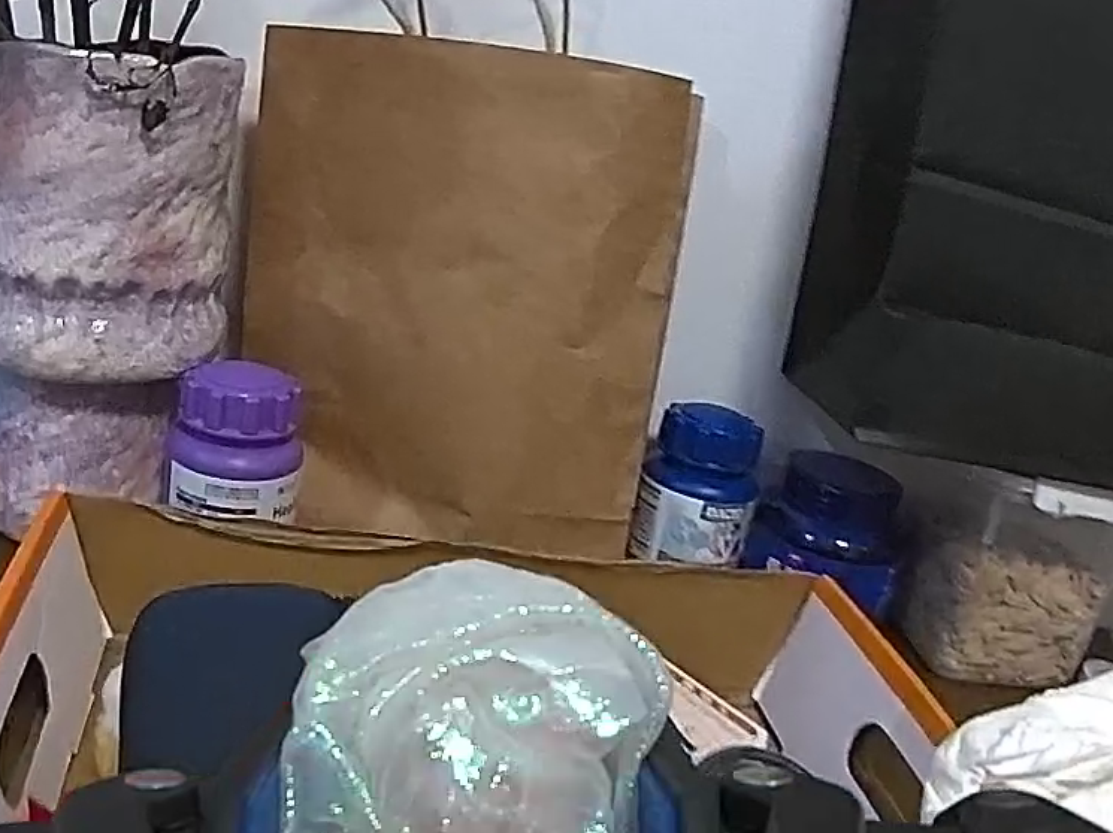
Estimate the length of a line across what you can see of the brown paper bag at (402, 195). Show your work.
Real span ≈ 20.5 cm
Edges: (252, 178), (680, 229)
Apparent span = √((680 − 252)² + (229 − 178)²) = 431 px
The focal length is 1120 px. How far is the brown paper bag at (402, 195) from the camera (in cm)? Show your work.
Depth = focal length × real span ÷ apparent span = 1120 × 20.5 ÷ 431 = 53.3 cm
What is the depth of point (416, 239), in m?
0.51
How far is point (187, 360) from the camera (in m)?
0.49
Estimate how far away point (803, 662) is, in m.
0.46
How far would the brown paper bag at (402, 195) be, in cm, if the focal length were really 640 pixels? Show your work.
Depth = focal length × real span ÷ apparent span = 640 × 20.5 ÷ 431 = 30.4 cm
